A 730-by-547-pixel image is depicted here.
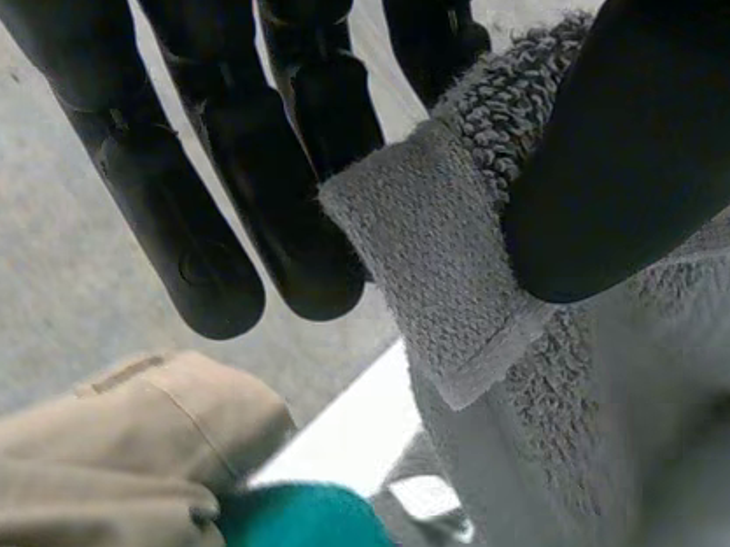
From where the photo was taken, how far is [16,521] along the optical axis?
0.704 ft

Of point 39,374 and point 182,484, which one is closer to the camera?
point 182,484

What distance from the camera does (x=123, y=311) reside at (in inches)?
23.51

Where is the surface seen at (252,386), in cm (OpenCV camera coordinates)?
(-5.1, 5.2, 31.8)

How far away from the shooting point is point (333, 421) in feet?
1.93

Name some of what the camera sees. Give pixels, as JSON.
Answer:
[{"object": "grey towel", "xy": [447, 274]}]

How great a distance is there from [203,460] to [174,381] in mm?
39

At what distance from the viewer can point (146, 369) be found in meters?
0.32

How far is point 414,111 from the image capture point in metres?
0.63

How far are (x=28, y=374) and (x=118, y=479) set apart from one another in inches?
14.97

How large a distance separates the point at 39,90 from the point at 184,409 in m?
0.39

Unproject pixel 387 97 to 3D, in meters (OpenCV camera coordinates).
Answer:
(0.021, -0.157, 0.628)

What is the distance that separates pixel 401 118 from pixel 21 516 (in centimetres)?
48.8

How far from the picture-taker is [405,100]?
0.63m

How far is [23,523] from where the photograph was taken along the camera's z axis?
216 millimetres

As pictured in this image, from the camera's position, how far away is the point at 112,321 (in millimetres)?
596
